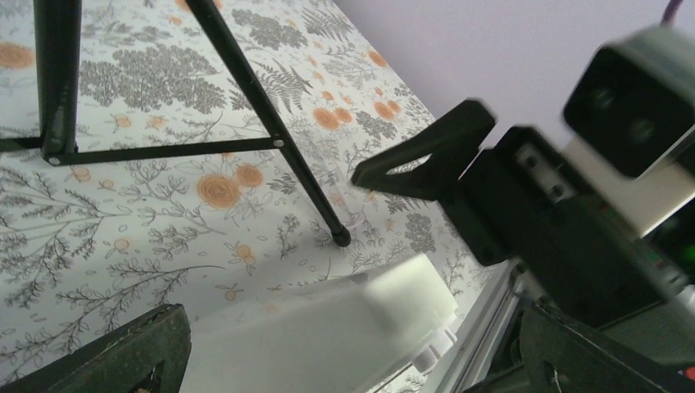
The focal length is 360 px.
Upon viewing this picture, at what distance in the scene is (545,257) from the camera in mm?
174

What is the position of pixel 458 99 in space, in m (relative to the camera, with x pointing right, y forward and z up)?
(0.225, 0.727, 0.197)

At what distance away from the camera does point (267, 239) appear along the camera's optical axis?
1.105 feet

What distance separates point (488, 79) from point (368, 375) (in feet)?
2.264

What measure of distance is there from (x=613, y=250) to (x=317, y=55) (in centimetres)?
54.0

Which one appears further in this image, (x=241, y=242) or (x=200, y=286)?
(x=241, y=242)

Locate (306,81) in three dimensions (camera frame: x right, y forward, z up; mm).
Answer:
(-63, 529, 170)

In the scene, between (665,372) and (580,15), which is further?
(580,15)

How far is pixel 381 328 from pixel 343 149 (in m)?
0.387

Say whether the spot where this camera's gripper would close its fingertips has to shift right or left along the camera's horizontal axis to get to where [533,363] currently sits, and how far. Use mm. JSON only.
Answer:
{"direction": "right", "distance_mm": 44}

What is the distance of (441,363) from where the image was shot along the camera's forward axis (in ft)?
1.209

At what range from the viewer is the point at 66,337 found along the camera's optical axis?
0.709 feet

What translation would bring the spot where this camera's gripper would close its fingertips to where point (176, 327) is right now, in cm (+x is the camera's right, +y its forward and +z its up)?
(-4.6, -0.5, 0.1)

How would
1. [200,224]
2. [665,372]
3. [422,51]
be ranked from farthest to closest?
[422,51] > [200,224] > [665,372]

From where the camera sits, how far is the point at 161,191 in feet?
1.000

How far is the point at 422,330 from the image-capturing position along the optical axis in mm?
113

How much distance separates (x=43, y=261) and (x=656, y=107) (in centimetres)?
33.7

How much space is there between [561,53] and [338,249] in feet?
1.744

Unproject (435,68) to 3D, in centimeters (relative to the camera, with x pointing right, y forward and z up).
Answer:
(18.0, 73.4, 26.4)

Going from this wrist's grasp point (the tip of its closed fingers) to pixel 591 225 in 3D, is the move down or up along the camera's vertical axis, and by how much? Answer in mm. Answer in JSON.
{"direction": "up", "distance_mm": 22}

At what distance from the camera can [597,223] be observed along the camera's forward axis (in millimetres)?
148

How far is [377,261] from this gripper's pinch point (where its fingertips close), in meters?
0.308

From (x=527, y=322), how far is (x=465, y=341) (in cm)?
35.4

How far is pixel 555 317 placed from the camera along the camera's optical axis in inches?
3.17

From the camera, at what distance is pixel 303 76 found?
53.1 cm

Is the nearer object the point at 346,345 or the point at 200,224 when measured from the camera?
the point at 346,345

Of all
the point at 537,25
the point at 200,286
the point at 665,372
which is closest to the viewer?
the point at 665,372
